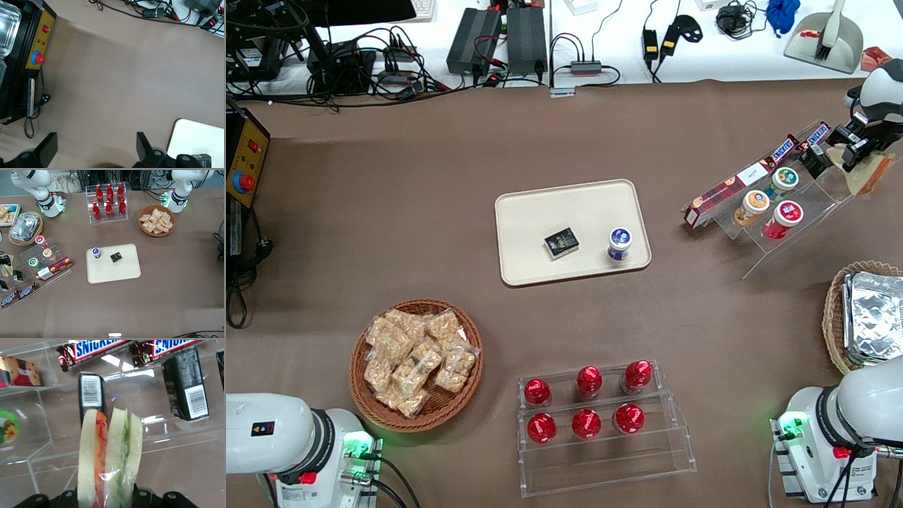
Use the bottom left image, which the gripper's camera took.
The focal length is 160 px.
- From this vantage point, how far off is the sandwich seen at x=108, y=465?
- 11.8 cm
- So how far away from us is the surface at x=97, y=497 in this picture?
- 10.9 cm
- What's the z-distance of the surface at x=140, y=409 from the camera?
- 30.8 cm
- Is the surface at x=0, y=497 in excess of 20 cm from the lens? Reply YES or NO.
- YES
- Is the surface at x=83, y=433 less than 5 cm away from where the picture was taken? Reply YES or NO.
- NO
